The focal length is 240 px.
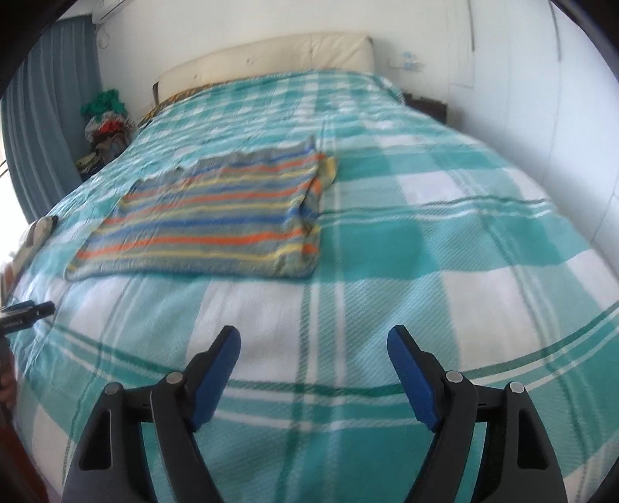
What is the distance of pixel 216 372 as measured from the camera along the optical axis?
79 millimetres

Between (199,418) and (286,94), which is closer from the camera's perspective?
(199,418)

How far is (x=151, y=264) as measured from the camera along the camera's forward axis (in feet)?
0.64

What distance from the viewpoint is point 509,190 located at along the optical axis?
211 millimetres

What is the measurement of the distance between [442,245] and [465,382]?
0.14 metres

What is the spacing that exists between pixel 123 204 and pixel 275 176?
11.62 inches

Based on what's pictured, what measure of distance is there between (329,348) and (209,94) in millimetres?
1683

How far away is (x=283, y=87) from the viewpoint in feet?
3.55

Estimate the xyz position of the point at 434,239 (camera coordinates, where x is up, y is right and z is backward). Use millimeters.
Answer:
(23, 103, -183)

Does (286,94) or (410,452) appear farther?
(286,94)

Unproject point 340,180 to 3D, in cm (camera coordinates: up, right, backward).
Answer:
(10.9, 3.4, -28.3)

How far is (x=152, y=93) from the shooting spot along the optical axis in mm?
1307

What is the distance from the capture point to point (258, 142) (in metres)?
0.44

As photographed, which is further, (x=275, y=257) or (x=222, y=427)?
(x=275, y=257)

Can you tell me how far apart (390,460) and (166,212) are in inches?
13.12

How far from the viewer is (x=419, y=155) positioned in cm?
30.4

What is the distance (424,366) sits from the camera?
0.07 m

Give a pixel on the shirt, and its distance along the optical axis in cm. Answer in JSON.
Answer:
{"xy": [217, 220], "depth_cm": 23.2}
